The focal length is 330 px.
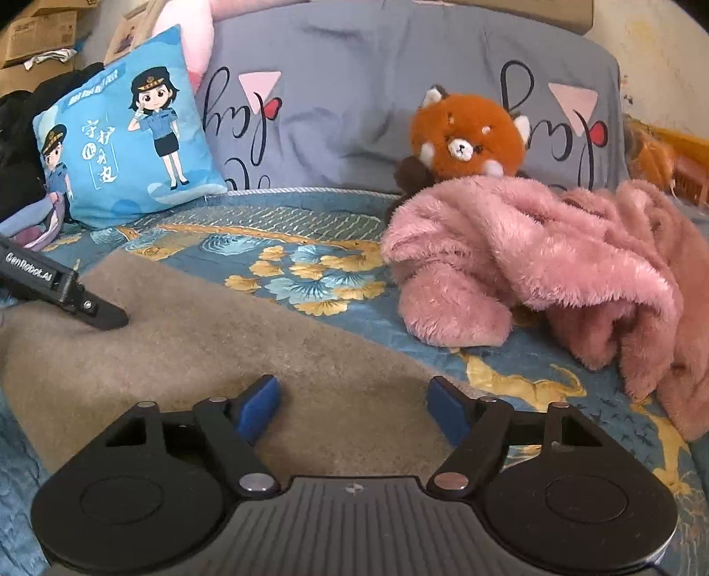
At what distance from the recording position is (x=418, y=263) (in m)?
0.27

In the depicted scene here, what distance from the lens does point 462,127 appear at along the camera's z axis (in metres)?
0.33

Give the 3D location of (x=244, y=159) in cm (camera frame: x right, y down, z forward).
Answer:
(-22.1, -29.7, 58.3)

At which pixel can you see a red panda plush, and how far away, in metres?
(469,137), 0.326 metres

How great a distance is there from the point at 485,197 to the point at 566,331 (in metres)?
0.14

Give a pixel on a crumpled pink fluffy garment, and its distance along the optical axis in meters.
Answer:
[553, 265], 0.190 meters

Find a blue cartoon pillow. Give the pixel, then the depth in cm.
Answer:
[129,132], 44.5 cm

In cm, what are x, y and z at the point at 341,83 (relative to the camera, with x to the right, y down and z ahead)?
(-2.4, -40.6, 49.0)

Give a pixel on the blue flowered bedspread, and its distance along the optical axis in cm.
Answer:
(309, 275), 32.7 cm

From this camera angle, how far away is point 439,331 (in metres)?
0.23

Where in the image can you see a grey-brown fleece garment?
(212, 354)

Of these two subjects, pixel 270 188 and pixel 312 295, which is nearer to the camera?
pixel 312 295

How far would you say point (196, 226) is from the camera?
45.2cm

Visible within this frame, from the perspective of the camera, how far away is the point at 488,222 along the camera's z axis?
0.23m

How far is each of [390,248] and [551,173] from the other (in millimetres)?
398

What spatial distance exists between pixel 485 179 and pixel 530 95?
0.32 meters

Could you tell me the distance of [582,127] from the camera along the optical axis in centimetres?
40.7

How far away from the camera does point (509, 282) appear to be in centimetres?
23.2

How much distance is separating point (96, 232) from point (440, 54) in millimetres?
718

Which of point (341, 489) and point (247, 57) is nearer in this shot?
point (341, 489)

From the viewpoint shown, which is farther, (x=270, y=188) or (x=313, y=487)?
(x=270, y=188)

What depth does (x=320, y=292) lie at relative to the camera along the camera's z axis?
0.986 feet
